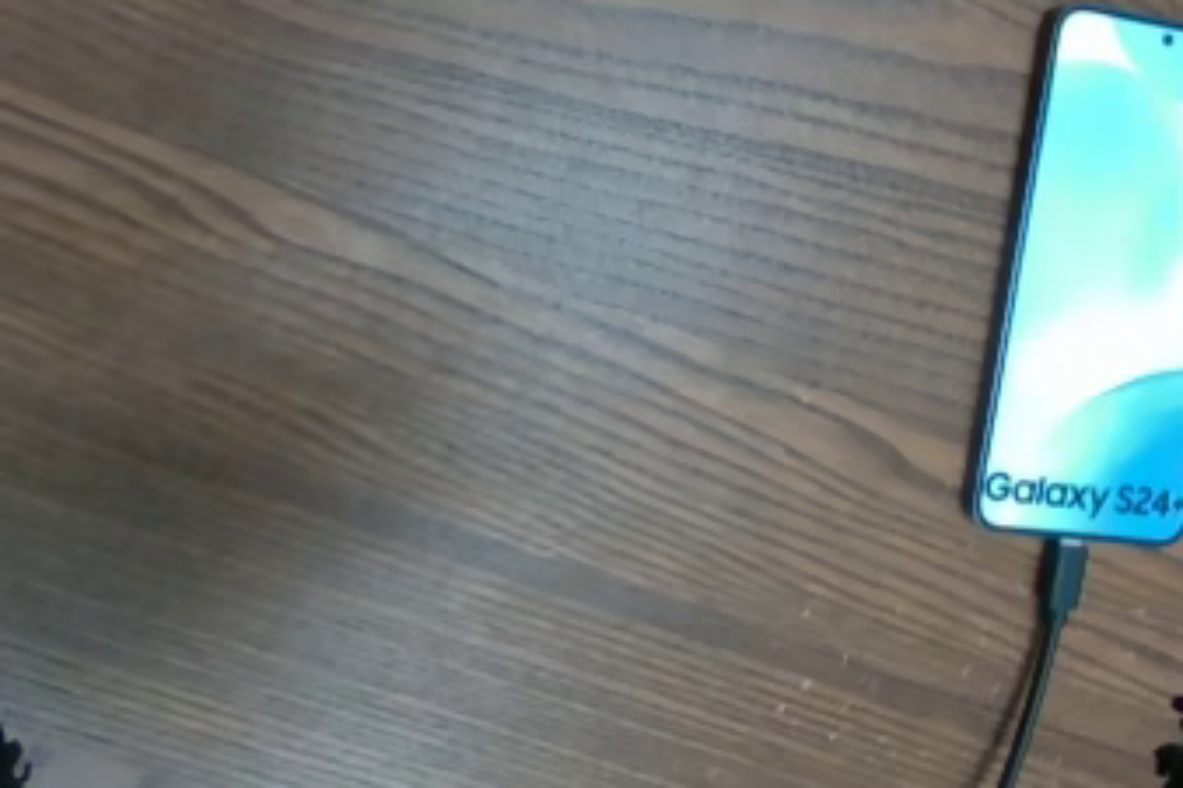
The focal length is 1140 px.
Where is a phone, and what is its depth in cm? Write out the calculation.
Pixel: (1156, 85)
Edge pixels: (1079, 538), (1164, 23)
Span in pixels = √((1164 − 1079)² + (538 − 23)²) = 522 px
Physical span ≈ 15.6 cm
Distance = focal length × physical span ÷ span in pixels = 1140 × 15.6 ÷ 522 = 34.1 cm
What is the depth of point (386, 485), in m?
0.31
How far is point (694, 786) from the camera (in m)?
0.34
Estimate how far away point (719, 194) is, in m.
0.32
